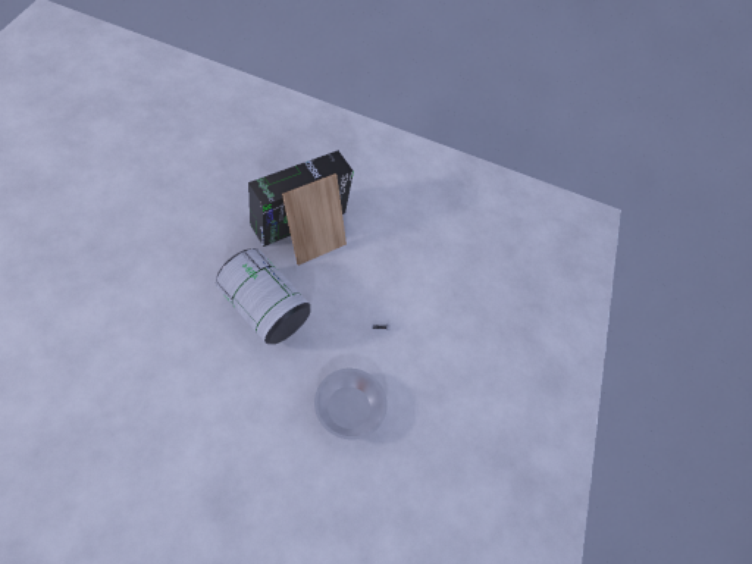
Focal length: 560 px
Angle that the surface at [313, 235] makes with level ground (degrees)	64
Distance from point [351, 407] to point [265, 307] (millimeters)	167
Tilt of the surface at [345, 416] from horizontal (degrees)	0
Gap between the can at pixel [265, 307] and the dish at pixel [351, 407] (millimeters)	76
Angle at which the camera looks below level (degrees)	59
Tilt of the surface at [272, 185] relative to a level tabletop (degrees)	0
